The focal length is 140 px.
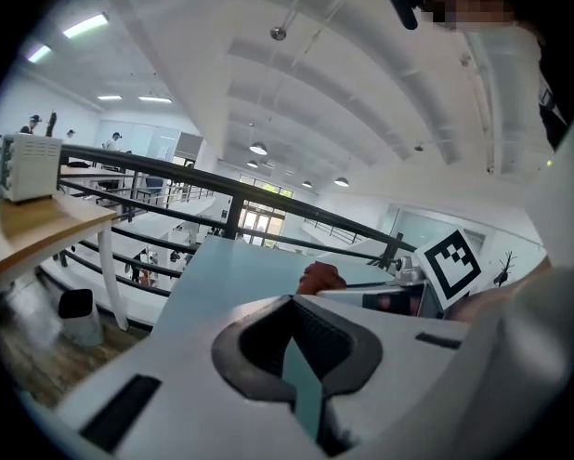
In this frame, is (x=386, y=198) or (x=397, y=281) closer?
(x=397, y=281)

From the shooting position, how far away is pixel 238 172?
6.198 meters

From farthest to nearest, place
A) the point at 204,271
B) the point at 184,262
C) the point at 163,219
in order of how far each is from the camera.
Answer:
the point at 184,262 > the point at 163,219 > the point at 204,271

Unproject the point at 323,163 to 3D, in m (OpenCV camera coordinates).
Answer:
(1.520, -2.779, 5.376)

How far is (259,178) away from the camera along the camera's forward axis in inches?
256.87

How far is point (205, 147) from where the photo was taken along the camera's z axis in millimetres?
3976

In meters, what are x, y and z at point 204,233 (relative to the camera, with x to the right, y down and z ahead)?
(-3.035, 0.148, 4.770)

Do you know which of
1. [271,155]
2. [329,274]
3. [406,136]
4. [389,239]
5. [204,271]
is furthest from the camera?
[271,155]

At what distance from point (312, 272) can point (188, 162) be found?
5593 millimetres

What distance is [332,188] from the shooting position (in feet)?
20.091

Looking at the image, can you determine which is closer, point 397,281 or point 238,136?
point 397,281

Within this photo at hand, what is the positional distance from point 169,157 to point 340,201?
22.291 ft

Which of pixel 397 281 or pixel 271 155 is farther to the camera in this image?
pixel 271 155

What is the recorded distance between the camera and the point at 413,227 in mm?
4144

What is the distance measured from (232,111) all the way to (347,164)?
14.970ft

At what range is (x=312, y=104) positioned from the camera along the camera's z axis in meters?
2.806

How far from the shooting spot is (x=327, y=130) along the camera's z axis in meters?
3.604

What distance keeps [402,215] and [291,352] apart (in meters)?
6.287

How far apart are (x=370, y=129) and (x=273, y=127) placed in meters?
2.984

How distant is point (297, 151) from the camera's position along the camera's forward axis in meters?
5.046

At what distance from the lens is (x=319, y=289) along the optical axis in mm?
179

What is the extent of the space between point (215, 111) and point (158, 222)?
3141 millimetres

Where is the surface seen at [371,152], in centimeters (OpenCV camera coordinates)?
(280.0, -253.8, 384.2)
